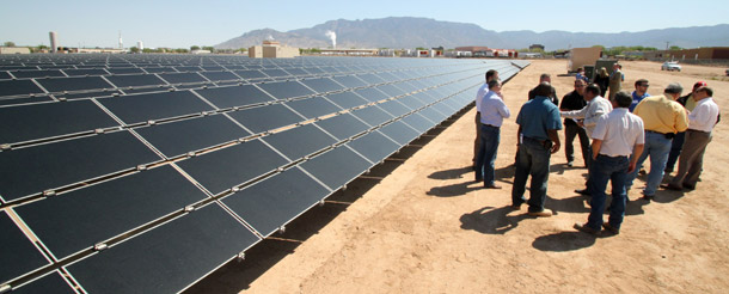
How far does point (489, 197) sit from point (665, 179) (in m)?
5.15

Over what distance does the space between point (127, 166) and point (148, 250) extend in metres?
1.40

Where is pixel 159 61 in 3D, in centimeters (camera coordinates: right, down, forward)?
(-1775, -740, 3194)

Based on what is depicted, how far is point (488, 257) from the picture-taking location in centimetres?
602

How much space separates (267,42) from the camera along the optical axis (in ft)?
214

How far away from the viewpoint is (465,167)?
10.6 meters

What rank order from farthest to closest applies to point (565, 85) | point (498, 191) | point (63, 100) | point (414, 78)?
point (565, 85) > point (414, 78) > point (498, 191) > point (63, 100)

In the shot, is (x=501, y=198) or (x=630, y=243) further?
(x=501, y=198)

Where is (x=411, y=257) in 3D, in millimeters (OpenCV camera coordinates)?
(768, 1798, 5996)

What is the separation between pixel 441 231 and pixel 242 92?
19.6 feet

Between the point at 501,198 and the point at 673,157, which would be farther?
the point at 673,157

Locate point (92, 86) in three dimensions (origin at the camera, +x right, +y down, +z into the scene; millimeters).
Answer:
(-7426, -1648, 10070)

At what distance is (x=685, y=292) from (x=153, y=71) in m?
21.2

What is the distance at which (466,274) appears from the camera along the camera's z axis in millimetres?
5594

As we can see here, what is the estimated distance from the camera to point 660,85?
3647 centimetres

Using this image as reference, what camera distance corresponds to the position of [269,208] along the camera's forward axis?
5.47m

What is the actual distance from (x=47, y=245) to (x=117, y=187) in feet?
3.48

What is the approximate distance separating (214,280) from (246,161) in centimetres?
187

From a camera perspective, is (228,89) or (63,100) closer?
(63,100)

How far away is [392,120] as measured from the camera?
11.4 meters

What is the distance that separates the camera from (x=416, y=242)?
21.2 feet

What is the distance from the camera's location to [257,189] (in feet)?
18.6

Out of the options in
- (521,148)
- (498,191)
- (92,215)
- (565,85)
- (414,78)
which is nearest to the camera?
(92,215)
